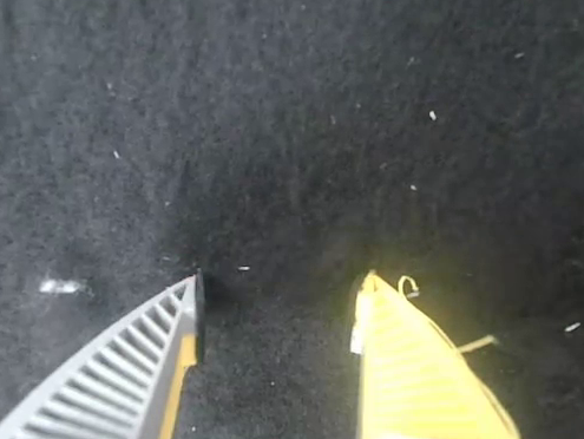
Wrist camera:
Report the depth value at the spot at 153,202. Report lengths in mm. Leave out the unit. -> 118
Give me the range from the camera to the spot at 408,141. Report lengths in mm. Leave out the unit. -> 117
I need the actual distance from the spot at 408,141 to the spot at 198,93, not the on-screen one. Report lengths in mm. Leave out the unit. -> 46
At what distance from the camera does the spot at 549,355 appear? Report lengths in mm. Leave out the unit. -> 131
Check: the spot at 292,423 nearer than 200 millimetres to camera? -> yes
What distance is the spot at 198,93 from the camera at? Report lengths in mm. Leave out the unit. -> 112
